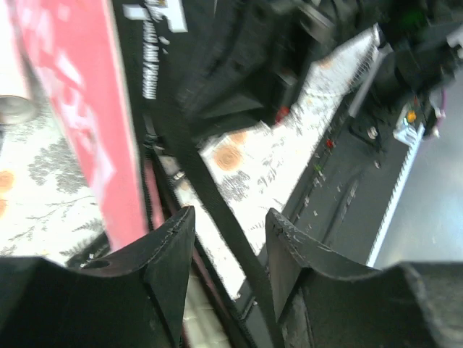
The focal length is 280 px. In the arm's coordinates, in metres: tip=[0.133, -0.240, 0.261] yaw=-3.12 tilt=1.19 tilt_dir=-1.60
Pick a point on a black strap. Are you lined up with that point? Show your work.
Black strap: pixel (166, 115)
Spot straight below the gripper: (207, 248)
Error right in the picture ≈ -0.041 m
Error up in the picture ≈ 0.073 m
Picture right, in the arm's axes = (cos(yaw), sin(yaw)) = (cos(-3.12), sin(-3.12)) = (-1.000, -0.022)
Picture up, in the arm's axes = (-sin(yaw), cos(yaw)) = (0.022, -1.000)
Move = error right × picture right + error up × picture up = -0.041 × (-1.000, -0.022) + 0.073 × (0.022, -1.000) = (0.043, -0.072) m
New position = tip + move = (0.133, -0.240) + (0.043, -0.072) = (0.176, -0.312) m
Distance to move = √(0.043² + (-0.072)²) = 0.084 m
Lined up (within 0.02 m)? 0.084 ≥ 0.02, so no
